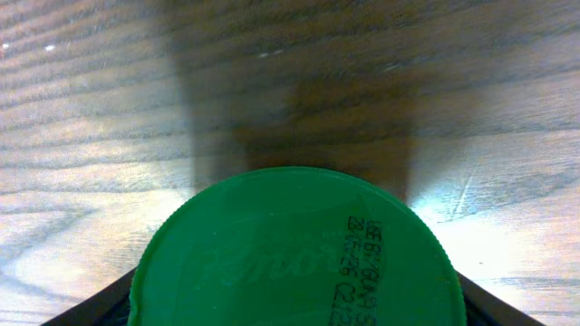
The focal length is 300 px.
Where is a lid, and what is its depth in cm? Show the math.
Position in the image: (293, 248)
Endpoints: (148, 246), (440, 246)
Apparent span = 440 - 148 = 292 px
Real span ≈ 6.7 cm
Distance = focal length * real span / apparent span = 300 * 6.7 / 292 = 6.9 cm
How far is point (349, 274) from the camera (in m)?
0.06
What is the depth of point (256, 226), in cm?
6.8
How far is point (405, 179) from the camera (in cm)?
8.7
